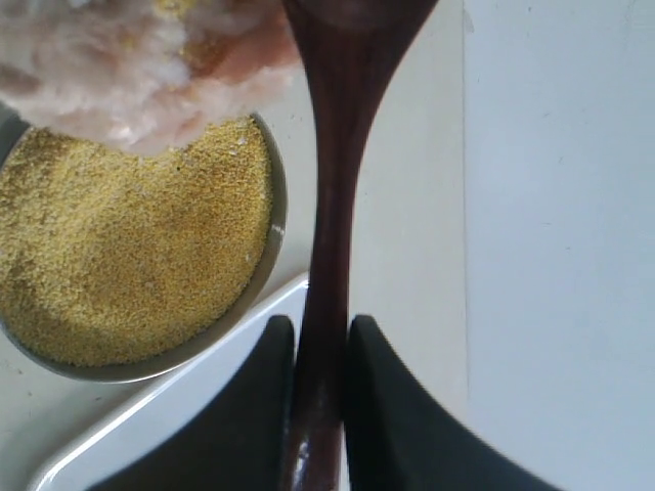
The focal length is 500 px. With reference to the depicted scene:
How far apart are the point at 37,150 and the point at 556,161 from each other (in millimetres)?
459

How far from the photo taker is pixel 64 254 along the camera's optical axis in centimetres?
21.8

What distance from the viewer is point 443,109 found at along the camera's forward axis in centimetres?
52.4

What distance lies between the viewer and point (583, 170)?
1.597 feet

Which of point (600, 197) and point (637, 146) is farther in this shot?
point (600, 197)

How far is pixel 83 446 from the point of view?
31.3 centimetres

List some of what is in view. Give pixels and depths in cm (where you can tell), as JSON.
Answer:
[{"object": "wooden spoon", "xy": [338, 153], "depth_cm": 10.4}, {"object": "white tray", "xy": [185, 419]}, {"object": "millet", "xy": [124, 247], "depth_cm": 25.0}]

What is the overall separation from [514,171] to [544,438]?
40.7 centimetres

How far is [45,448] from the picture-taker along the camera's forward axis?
0.983 ft

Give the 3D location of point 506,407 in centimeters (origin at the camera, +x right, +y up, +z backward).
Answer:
(26.3, -26.9, -74.2)

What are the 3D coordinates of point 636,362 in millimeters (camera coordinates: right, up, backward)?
(333, -149, -547)

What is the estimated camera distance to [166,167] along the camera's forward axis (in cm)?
25.1

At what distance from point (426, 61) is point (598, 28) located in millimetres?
142

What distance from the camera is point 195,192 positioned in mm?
267

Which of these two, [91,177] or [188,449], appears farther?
[91,177]

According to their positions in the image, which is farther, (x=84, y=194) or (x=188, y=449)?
(x=84, y=194)

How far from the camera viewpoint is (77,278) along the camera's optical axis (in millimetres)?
226
